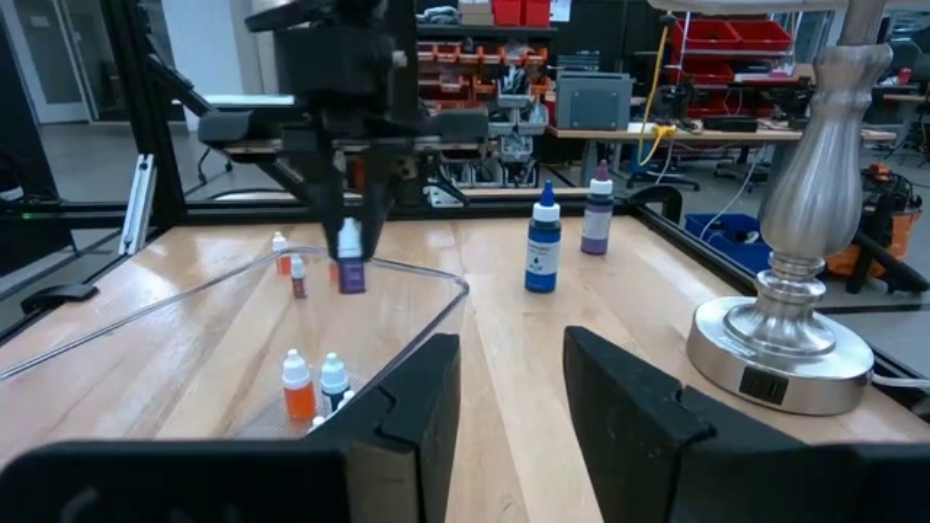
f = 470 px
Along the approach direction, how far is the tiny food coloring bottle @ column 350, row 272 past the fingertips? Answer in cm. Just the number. 17.7
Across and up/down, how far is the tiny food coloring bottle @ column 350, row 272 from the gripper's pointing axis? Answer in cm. left 8.5; down 5.2
